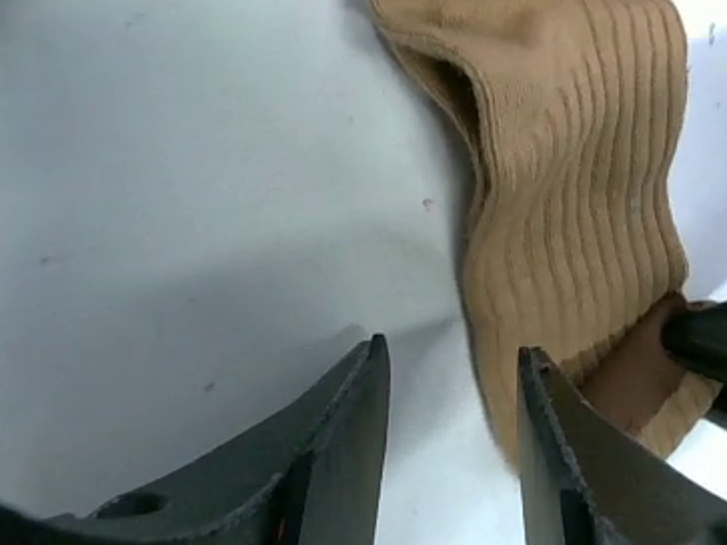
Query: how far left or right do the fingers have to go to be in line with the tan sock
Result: Right 0.5 inches.
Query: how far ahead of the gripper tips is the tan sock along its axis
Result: 2.4 inches.
